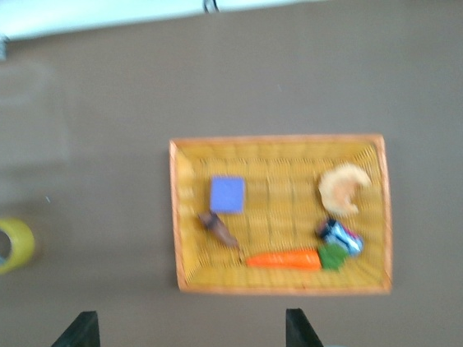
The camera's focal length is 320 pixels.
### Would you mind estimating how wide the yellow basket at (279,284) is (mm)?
~399 millimetres

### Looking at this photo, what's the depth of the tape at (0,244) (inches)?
~26.9 inches

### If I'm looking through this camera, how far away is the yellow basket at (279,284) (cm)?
~59.8 centimetres

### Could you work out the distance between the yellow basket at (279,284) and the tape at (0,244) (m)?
~0.594 metres

